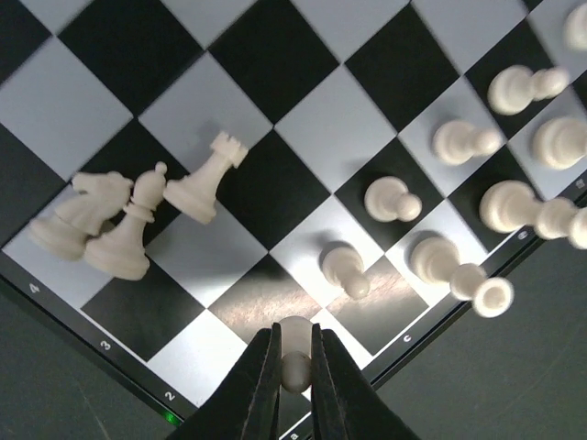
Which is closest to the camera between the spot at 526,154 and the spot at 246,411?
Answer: The spot at 246,411 is closer.
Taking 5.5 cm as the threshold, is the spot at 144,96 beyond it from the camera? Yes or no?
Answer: Yes
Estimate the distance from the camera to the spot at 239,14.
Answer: The camera is 11.4 cm from the spot at 239,14.
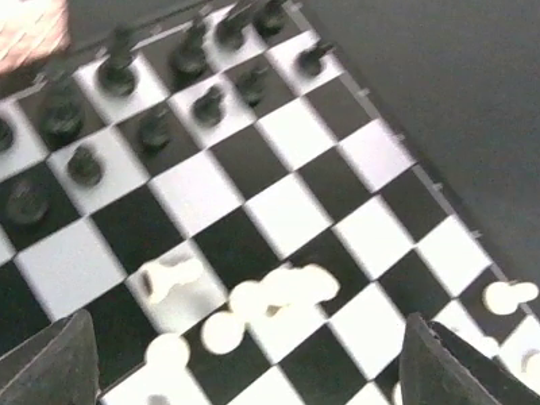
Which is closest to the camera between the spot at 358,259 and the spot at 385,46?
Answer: The spot at 358,259 is closer.
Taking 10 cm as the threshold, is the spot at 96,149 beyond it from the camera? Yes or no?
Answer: Yes
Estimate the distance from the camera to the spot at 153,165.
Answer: The camera is 23.8 cm from the spot at 153,165.
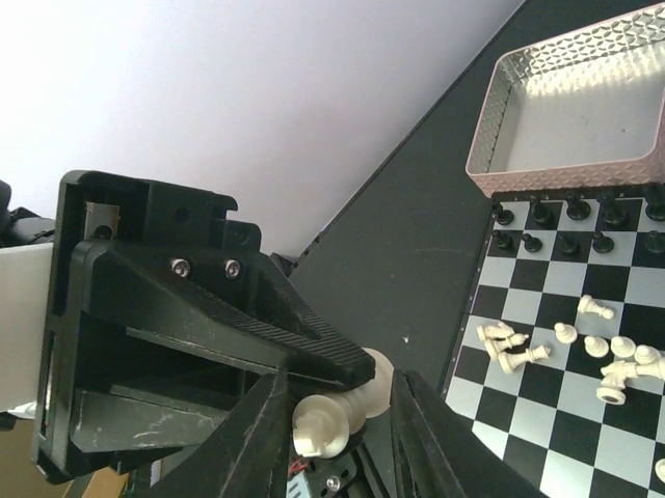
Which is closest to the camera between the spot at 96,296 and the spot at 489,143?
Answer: The spot at 96,296 is closer.
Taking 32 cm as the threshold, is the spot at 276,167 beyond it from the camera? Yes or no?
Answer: Yes
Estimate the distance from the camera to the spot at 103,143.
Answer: The camera is 54.1 cm from the spot at 103,143.
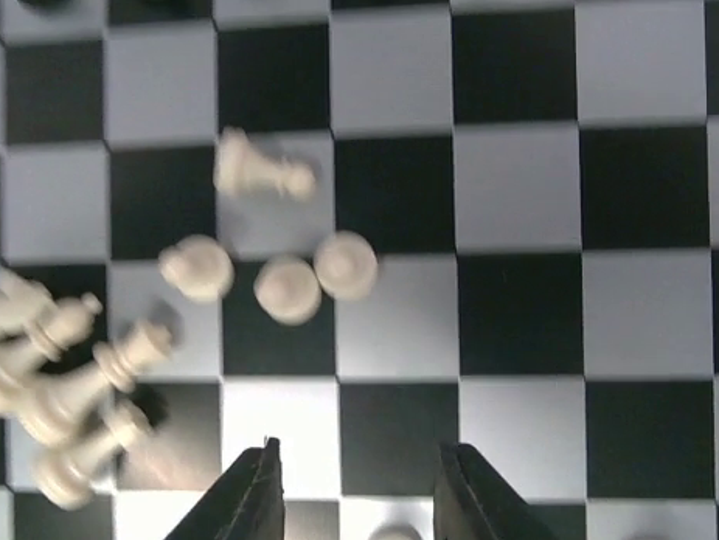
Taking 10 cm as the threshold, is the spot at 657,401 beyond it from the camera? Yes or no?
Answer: Yes
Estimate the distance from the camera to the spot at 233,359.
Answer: The camera is 16.3 cm from the spot at 233,359.
